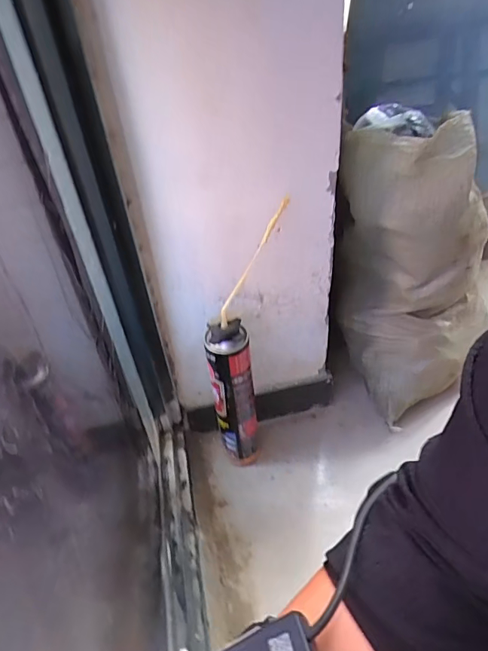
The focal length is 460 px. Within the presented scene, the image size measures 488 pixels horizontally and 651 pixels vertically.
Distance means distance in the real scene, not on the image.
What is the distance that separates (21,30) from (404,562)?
0.492 metres

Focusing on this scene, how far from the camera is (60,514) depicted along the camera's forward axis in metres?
0.727

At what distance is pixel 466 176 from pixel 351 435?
47.6 centimetres

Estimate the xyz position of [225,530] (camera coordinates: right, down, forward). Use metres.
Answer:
(-0.030, 0.331, 0.738)

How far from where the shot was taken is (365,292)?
837mm

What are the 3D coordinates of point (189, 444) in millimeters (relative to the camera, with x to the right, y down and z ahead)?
(-98, 215, 823)

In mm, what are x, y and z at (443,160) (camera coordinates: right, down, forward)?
(272, -224, 622)

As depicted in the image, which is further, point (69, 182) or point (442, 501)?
point (69, 182)

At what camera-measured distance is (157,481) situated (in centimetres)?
73.4

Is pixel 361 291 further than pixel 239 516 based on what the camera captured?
Yes

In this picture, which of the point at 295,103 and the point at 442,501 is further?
the point at 295,103

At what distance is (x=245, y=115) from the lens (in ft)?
1.592

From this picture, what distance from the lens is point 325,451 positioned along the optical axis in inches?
32.50

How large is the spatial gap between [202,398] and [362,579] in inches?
22.68

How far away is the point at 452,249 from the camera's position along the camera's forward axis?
0.726 meters

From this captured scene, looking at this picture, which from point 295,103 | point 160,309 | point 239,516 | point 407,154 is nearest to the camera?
point 295,103

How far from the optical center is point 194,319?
0.717 metres

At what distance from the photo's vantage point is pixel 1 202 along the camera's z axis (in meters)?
0.541

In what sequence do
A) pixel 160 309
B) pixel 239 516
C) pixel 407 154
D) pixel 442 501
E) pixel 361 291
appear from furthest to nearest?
1. pixel 361 291
2. pixel 239 516
3. pixel 160 309
4. pixel 407 154
5. pixel 442 501

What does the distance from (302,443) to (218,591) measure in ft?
0.927

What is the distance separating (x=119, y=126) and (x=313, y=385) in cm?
54.9

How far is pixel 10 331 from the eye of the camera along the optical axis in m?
0.666

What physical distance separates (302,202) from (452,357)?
41.6 cm
